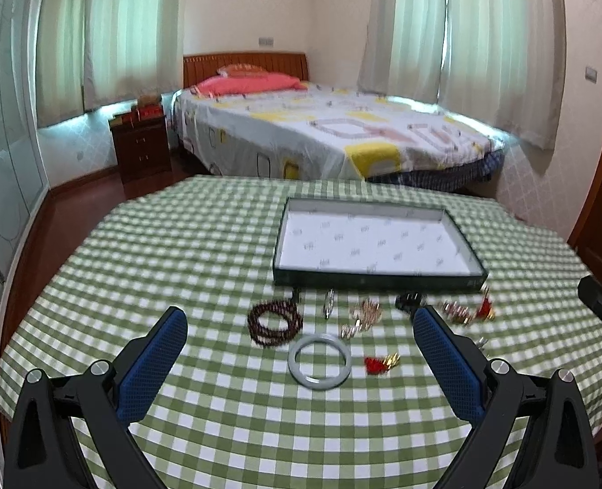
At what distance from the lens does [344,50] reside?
211.1 cm

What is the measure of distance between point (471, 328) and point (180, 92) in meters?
2.47

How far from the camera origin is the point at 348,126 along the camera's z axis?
910 millimetres

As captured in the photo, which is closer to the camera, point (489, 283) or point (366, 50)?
point (489, 283)

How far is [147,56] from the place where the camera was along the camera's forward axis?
1.61 metres

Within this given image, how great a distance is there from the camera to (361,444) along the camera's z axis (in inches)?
8.08

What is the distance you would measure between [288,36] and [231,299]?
9.918ft

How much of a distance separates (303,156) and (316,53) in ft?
7.84

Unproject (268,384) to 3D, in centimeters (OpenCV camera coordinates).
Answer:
(-3.4, 14.8, 26.1)

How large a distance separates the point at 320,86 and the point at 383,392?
9.378ft

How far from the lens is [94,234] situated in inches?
17.82

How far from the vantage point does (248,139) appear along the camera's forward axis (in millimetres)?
1032

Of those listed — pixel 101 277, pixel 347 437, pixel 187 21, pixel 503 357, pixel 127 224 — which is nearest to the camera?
pixel 347 437

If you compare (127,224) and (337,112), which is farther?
(337,112)

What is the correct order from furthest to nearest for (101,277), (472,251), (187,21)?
(187,21)
(472,251)
(101,277)

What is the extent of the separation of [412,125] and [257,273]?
1.11 meters

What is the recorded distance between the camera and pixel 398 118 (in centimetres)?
123.0

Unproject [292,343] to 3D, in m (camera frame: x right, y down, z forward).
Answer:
(-0.010, 0.116, 0.305)

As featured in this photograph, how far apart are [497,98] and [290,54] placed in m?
2.14

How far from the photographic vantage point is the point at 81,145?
1.68m

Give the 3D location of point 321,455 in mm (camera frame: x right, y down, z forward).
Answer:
(19, 196, 198)

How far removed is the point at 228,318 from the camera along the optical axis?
330 mm

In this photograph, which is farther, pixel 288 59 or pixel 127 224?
pixel 288 59
